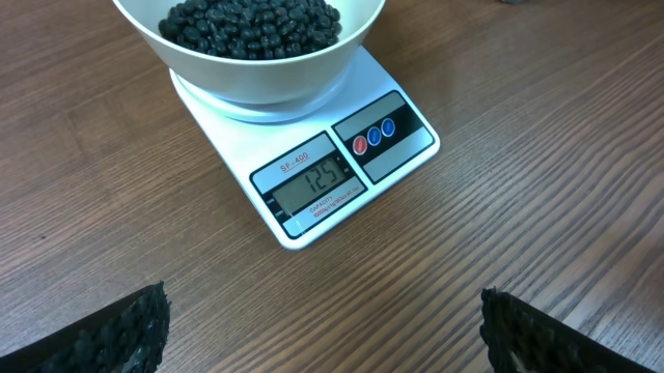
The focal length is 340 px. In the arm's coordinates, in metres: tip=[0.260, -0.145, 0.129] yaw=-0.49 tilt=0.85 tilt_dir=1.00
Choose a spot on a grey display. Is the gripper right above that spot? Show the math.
Grey display: at (315, 185)
Spot straight below the gripper: (311, 317)
Gap right in the picture ≈ 0.001 m
Gap up in the picture ≈ 0.088 m
Picture right, in the arm's axes = (cos(yaw), sin(yaw)) = (cos(-0.49), sin(-0.49)) = (0.882, -0.471)
Picture up, in the arm's axes = (-sin(yaw), cos(yaw)) = (0.471, 0.882)
Move = gap right · picture right + gap up · picture up = 0.001 · (0.882, -0.471) + 0.088 · (0.471, 0.882) = (0.042, 0.077) m
New position = tip + move = (0.260, -0.145) + (0.042, 0.077) = (0.302, -0.068) m
Distance to move = √(0.042² + 0.077²) = 0.088 m
Lined up (within 0.02 m)? 0.088 ≥ 0.02, so no
